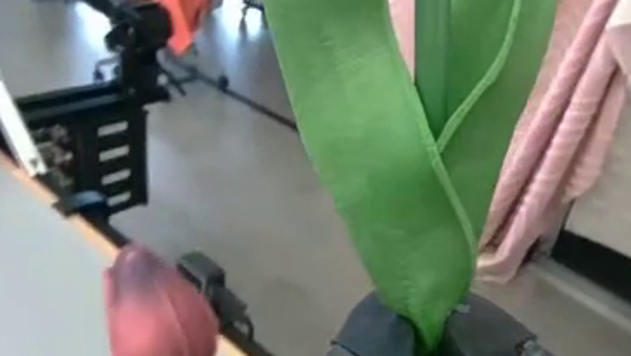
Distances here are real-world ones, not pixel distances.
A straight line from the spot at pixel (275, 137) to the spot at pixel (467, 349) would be 2.71 m long.
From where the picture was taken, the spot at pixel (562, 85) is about 1.71 m away.
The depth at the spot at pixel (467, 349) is 0.07 m.
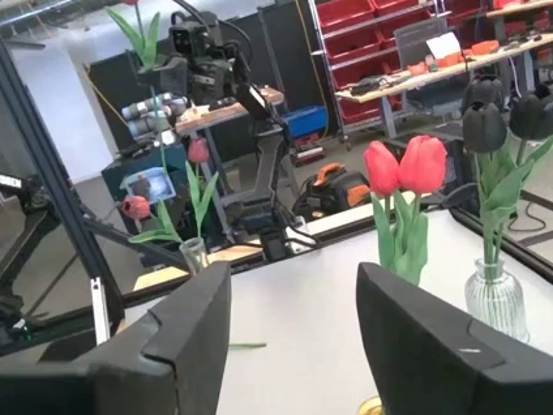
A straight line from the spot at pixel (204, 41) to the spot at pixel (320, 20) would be 3.94 m long.
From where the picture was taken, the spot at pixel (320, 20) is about 4.24 m away.
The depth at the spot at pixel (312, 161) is 4.36 m.
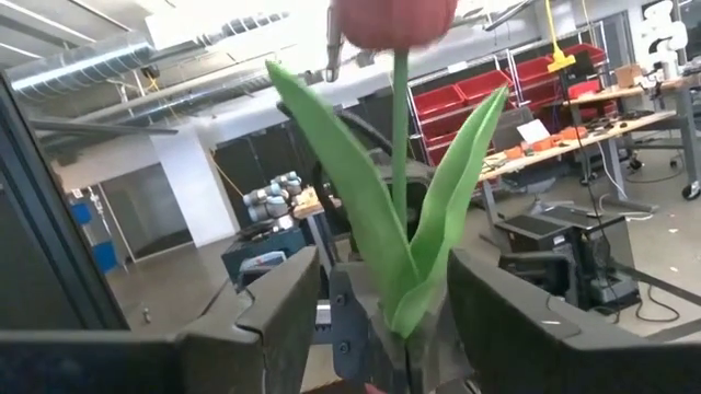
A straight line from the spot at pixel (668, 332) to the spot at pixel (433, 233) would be 2.29 m long.
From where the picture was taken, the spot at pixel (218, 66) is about 4.27 m away.
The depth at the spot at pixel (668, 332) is 1.71 m.
